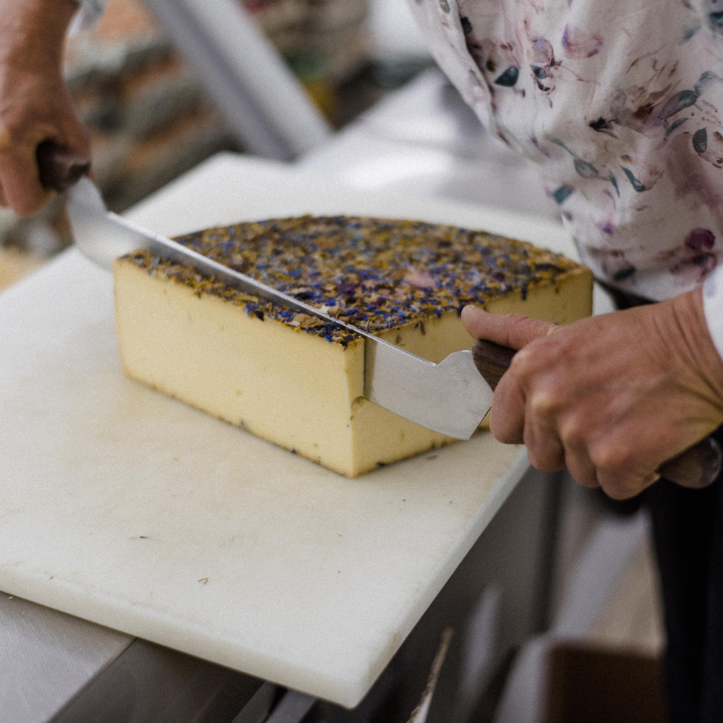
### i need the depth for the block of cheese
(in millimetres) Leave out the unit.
493

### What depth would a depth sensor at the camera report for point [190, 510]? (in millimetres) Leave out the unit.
494

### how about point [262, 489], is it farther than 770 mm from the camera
No.

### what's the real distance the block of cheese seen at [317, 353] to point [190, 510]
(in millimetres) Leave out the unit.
87

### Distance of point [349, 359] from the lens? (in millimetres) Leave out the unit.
483

